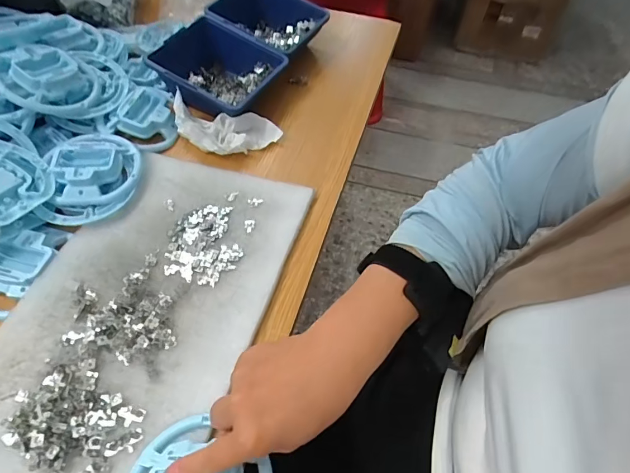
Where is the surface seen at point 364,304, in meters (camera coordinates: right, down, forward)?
(0.036, 0.049, 0.286)

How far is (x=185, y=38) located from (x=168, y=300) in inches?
13.00

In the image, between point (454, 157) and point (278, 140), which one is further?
point (454, 157)

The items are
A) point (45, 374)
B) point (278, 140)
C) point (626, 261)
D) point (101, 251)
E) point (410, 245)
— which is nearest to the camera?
point (626, 261)

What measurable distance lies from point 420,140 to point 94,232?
1237 mm

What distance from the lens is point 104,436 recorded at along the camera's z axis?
0.308 m

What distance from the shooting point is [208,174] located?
1.501 feet

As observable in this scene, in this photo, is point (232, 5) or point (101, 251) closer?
point (101, 251)

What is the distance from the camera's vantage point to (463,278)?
12.01 inches

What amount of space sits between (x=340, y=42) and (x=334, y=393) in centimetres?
59.5

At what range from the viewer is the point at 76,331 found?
35.6cm

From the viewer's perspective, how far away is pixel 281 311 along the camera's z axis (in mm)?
378

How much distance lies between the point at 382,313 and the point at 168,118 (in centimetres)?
36.0

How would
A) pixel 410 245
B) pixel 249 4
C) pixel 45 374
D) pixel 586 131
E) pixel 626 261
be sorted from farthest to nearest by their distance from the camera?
pixel 249 4 > pixel 45 374 > pixel 410 245 > pixel 586 131 > pixel 626 261

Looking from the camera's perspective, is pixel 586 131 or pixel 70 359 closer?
pixel 586 131

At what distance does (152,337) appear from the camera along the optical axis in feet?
1.148

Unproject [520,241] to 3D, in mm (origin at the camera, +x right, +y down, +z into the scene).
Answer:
(168, 4, 323)

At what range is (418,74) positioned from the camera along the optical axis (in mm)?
1551

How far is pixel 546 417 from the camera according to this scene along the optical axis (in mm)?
194

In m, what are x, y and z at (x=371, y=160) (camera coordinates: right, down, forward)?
(0.200, -0.267, 1.397)

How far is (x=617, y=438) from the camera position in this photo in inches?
6.54

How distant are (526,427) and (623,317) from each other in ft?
0.242

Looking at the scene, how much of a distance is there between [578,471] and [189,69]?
0.553 m
